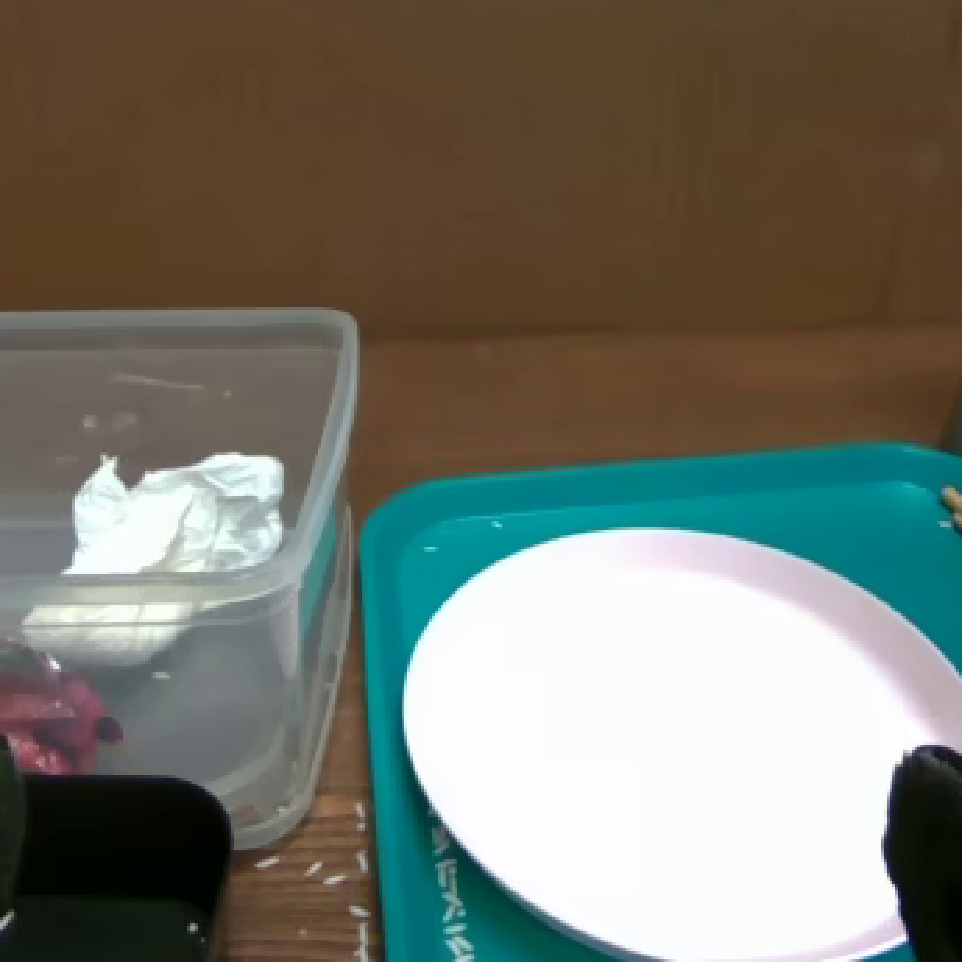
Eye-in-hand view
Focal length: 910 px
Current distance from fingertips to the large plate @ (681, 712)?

23.7 cm away.

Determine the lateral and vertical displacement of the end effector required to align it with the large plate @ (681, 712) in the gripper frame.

It's 7.7 cm right and 14.3 cm down in the gripper's frame.

